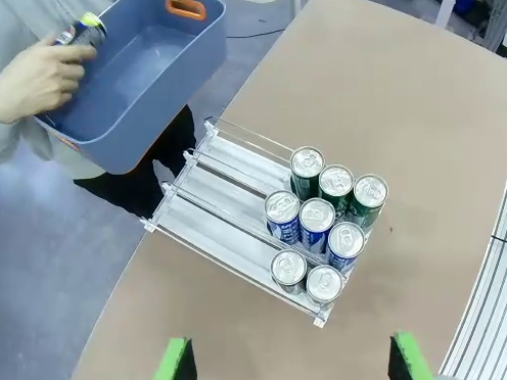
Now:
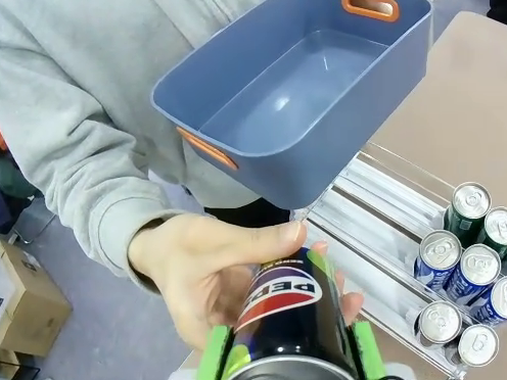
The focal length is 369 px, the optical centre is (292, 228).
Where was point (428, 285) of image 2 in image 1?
[282, 239]
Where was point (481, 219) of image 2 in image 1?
[316, 176]
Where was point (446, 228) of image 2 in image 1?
[291, 188]
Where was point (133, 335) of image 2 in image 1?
[50, 334]
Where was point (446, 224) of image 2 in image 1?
[292, 185]
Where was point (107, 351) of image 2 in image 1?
[29, 354]
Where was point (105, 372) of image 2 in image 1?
[31, 375]
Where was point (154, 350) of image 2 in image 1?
[72, 345]
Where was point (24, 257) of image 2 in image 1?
out of view
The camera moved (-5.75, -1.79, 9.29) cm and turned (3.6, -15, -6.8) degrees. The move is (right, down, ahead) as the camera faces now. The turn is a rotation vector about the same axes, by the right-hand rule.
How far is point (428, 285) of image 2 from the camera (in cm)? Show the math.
In image 1: (282, 239)
Lens distortion: too large to triangulate
Depth by eye ≈ 49.6 cm
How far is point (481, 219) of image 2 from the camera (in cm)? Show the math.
In image 1: (316, 176)
Lens distortion: too large to triangulate
Depth by eye ≈ 42.7 cm
